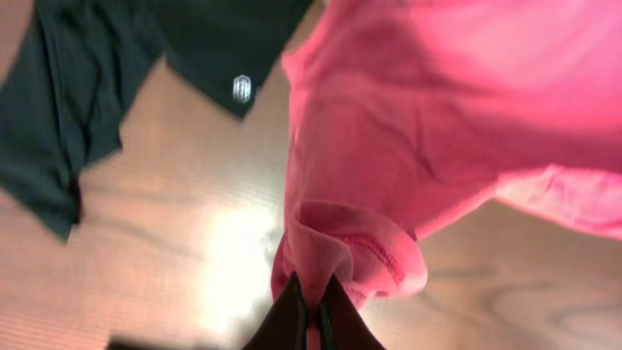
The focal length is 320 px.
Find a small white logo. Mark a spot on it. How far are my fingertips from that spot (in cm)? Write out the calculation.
Where the fingertips would meet: pixel (310, 287), depth ≈ 9.5 cm
Small white logo: pixel (243, 87), depth ≈ 33.8 cm
Ahead = object depth − fingertip depth = 33.8 − 9.5 = 24.3 cm
Right of the fingertips ≈ -7.4 cm
Down from the fingertips ≈ -12.9 cm
Straight-line distance = √(ahead² + right² + down²) = √(24.3² + (-7.4)² + (-12.9)²) = 28.5 cm
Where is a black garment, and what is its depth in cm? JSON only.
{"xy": [95, 40], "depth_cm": 31.4}
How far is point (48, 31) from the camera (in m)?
0.315
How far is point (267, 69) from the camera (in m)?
0.341
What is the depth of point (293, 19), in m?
0.333
